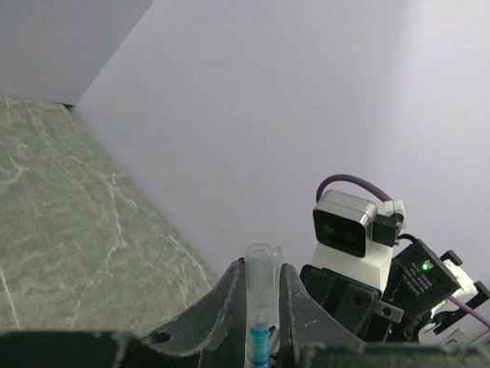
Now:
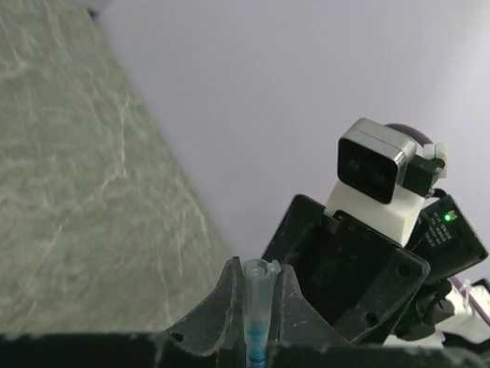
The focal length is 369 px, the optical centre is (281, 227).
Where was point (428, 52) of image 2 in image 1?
[367, 81]
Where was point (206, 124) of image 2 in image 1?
[187, 182]
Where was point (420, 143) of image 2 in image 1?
moved
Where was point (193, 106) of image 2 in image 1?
[173, 168]
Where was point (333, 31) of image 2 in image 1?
[282, 80]
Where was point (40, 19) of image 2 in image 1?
[27, 125]
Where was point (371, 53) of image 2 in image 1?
[318, 92]
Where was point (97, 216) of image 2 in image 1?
[107, 286]
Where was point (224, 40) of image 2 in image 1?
[189, 106]
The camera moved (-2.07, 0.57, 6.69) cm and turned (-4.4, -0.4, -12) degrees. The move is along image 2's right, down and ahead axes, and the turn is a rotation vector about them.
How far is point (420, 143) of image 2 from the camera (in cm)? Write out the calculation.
Same point in image 1: it moved, so can't triangulate
Depth ≈ 22.1 cm
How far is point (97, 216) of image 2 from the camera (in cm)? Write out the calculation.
Same point in image 1: (107, 286)
Lens distortion: small
Corrected for the turn = (107, 286) rotated by (4.4, 0.4, 12) degrees = (106, 221)
Parallax in x = 106 − 97 = 9 px, too small to triangulate
Depth ≈ 48.8 cm
